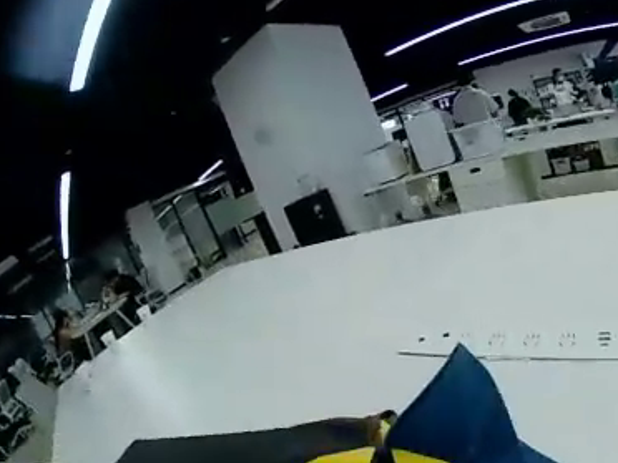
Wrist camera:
Prompt: checking depth order, point column 138, row 365 or the thin marked strip @ column 524, row 346 nearer the camera?
Response: thin marked strip @ column 524, row 346

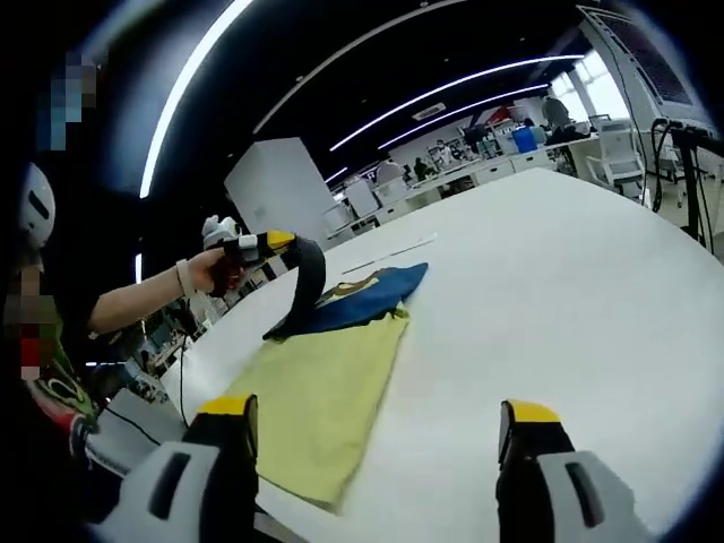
Prompt: checking depth order, the dark sleeve @ column 303, row 289 or the garment @ column 328, row 379 nearer the camera?
Response: garment

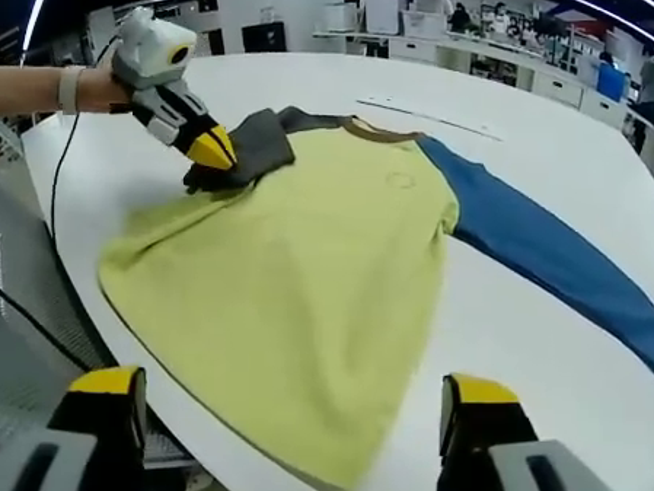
Prompt: checking depth order, point column 232, row 168 or point column 261, row 50 nearer the camera?
Response: point column 232, row 168

